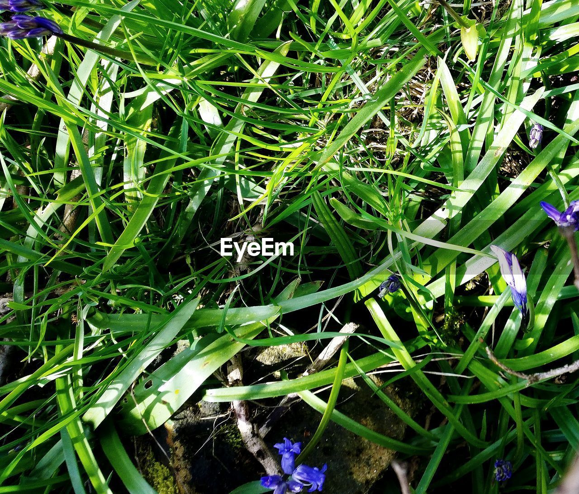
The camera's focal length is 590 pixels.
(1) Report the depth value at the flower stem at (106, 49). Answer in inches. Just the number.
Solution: 12.6
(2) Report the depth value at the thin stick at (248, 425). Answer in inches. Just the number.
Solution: 14.0
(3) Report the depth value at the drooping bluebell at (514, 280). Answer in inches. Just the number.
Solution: 12.9
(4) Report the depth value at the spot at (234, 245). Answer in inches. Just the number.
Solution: 15.4
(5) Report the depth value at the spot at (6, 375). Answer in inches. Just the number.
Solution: 16.0
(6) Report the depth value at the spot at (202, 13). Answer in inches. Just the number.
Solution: 13.9
